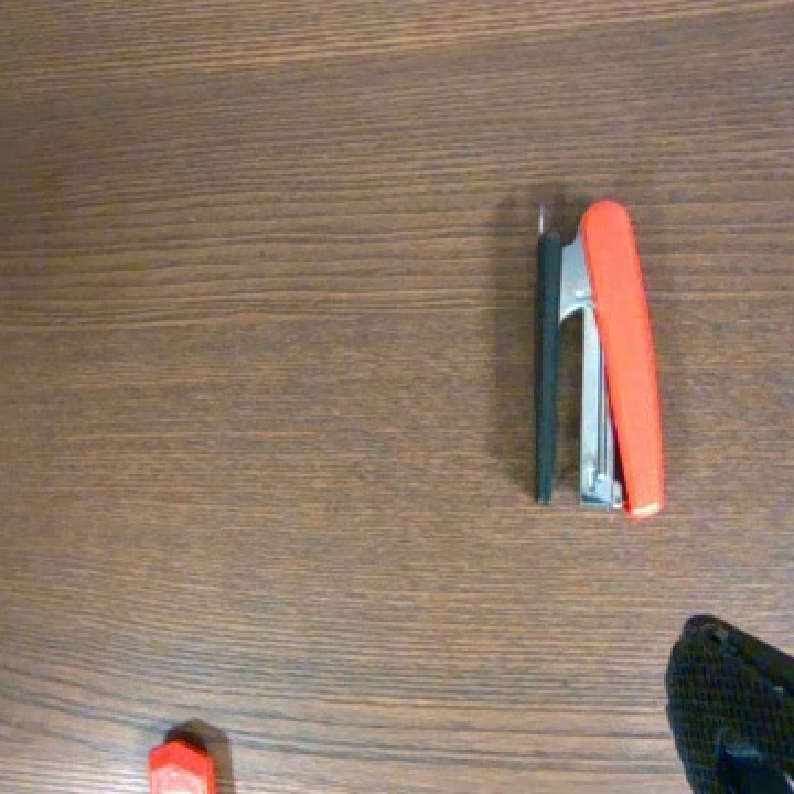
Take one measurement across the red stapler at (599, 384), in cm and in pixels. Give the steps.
Actual span ≈ 10.0 cm
Edge pixels: (599, 204), (599, 508)
Span in pixels = 508 - 204 = 304 px
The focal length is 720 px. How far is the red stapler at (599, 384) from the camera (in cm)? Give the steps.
Depth = focal length · actual span / span in pixels = 720 · 10.0 / 304 = 23.7 cm
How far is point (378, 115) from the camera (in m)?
0.279
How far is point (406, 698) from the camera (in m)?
0.257
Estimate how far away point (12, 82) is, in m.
0.318
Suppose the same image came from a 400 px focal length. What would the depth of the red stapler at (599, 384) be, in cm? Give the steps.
Depth = focal length · actual span / span in pixels = 400 · 10.0 / 304 = 13.2 cm
